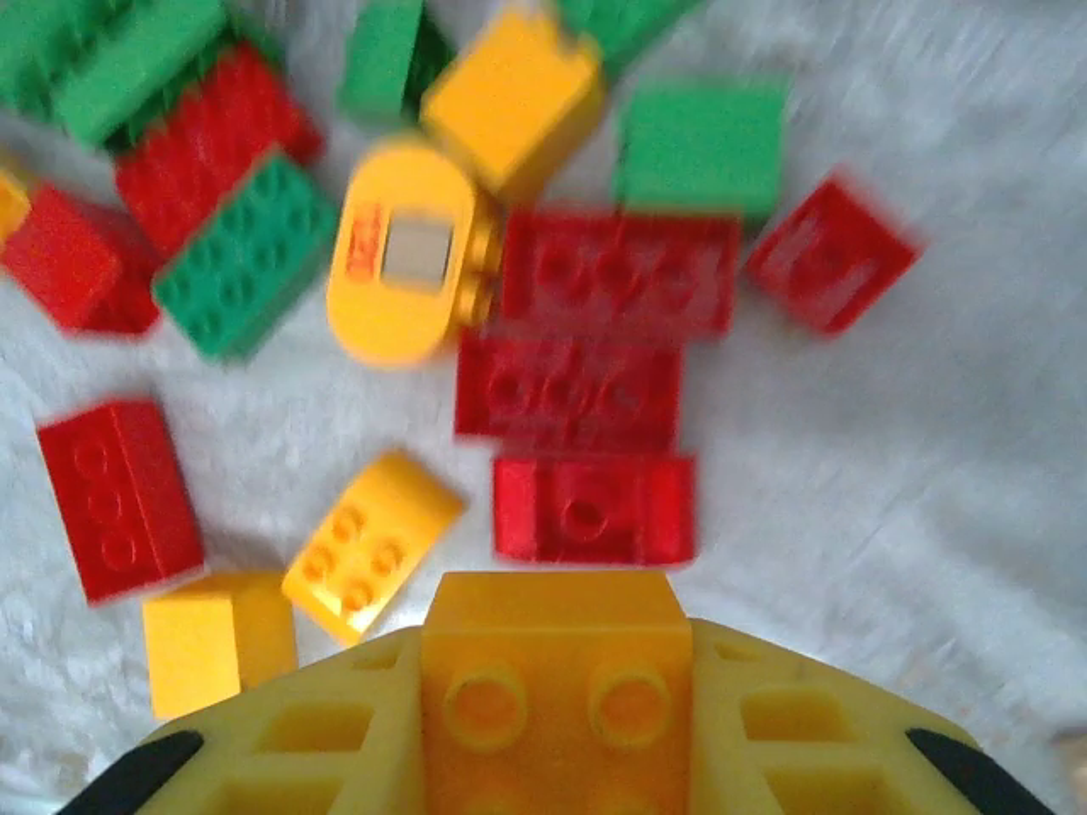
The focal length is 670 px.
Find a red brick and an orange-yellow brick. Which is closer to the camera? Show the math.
Red brick: at (595, 506), depth ≈ 18.8 cm
Orange-yellow brick: at (559, 620), depth ≈ 7.5 cm
Compare the depths: 7.5 < 18.8
Closer to the camera: orange-yellow brick
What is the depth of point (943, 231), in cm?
18.8
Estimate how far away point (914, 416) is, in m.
0.191
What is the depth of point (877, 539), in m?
0.194
